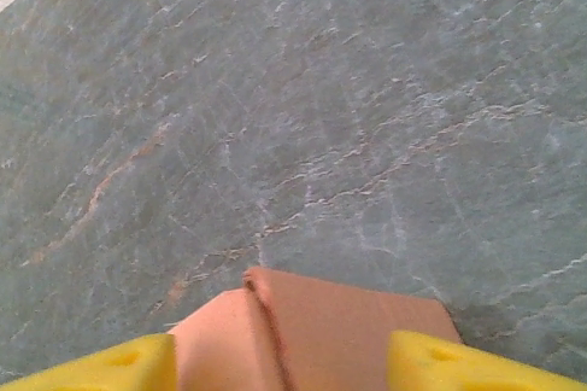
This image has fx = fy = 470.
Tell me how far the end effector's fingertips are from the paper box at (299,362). 0.004 metres
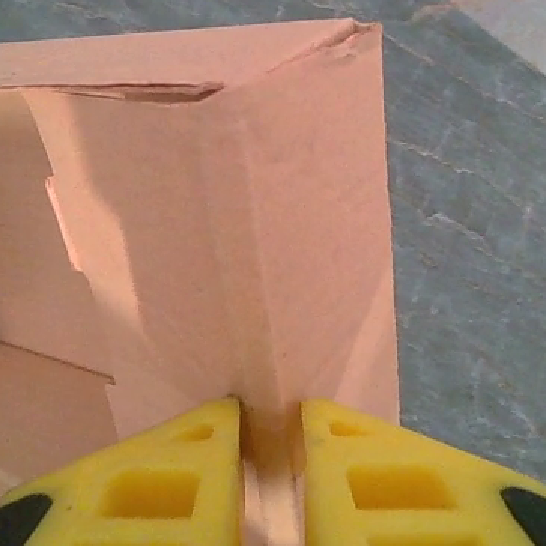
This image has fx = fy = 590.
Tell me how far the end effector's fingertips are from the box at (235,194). 0.040 metres
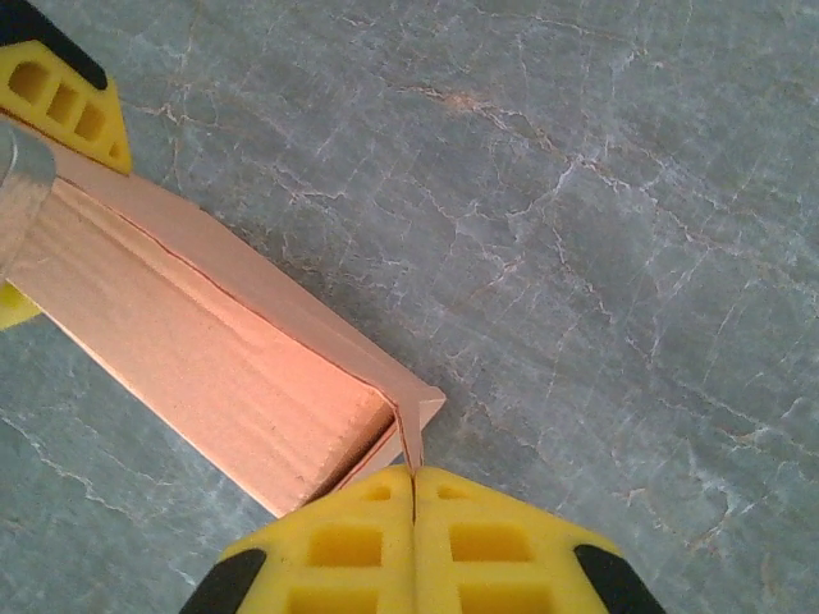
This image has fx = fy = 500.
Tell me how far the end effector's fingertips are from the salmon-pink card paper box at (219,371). 0.057 metres
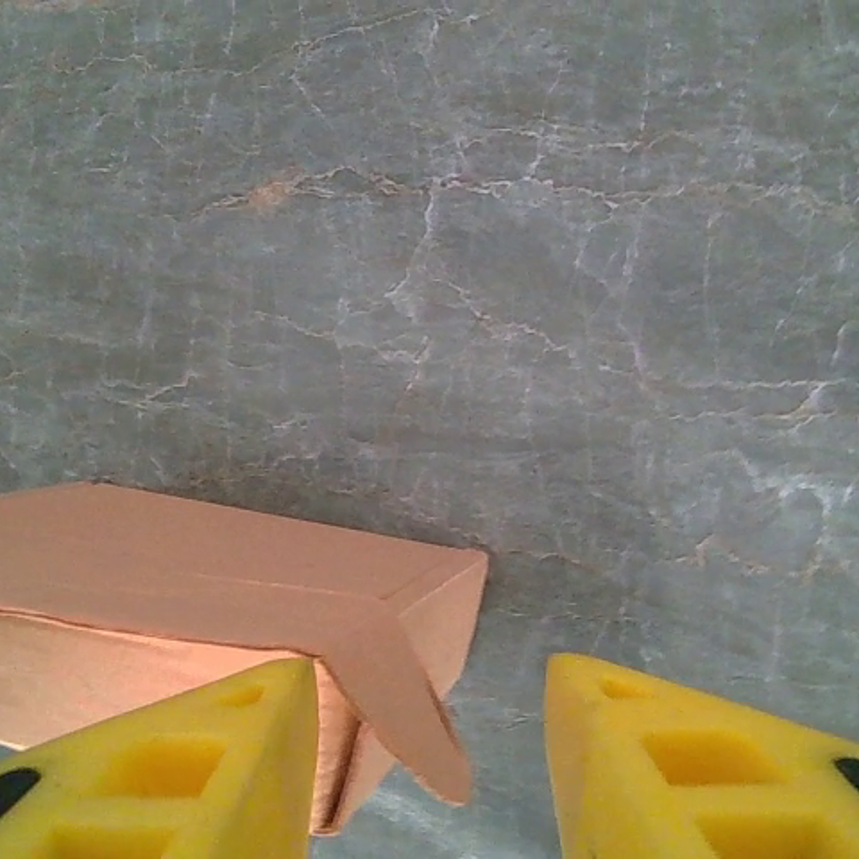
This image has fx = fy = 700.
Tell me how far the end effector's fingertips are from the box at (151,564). 0.091 metres
